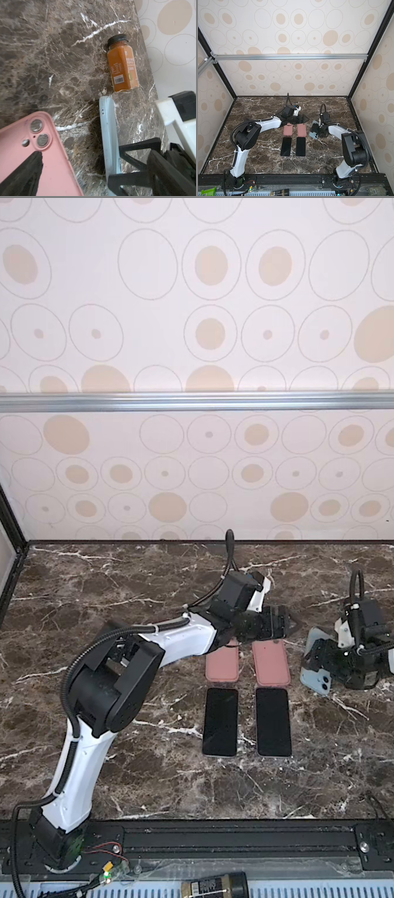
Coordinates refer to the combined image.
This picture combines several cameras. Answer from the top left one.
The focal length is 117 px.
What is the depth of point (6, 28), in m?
0.13
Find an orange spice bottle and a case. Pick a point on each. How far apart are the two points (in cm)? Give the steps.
Orange spice bottle: at (122, 62), depth ≈ 22.7 cm
Case: at (109, 137), depth ≈ 16.5 cm
Offset across the image ≈ 11.7 cm
Depth offset = 22.7 - 16.5 = 6.2 cm
Total distance = √(offset across the image² + depth offset²) = √(11.7² + 6.2²) = 13.2 cm
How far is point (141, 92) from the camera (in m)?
0.35
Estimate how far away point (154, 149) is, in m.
0.20
